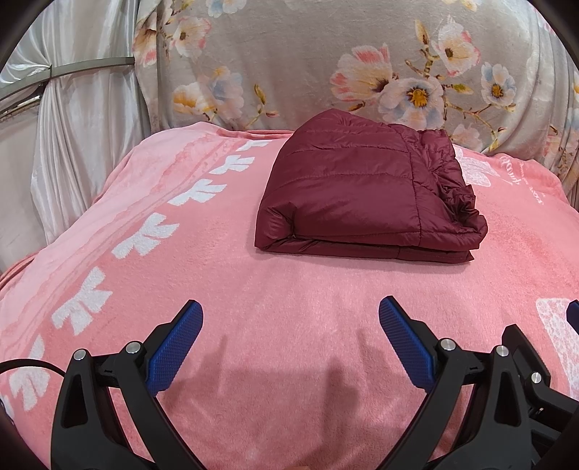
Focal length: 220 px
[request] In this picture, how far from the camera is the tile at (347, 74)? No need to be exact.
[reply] I can't see the tile here.
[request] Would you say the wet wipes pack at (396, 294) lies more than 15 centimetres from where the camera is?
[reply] I'd need a view that shows the wet wipes pack, and this one doesn't.
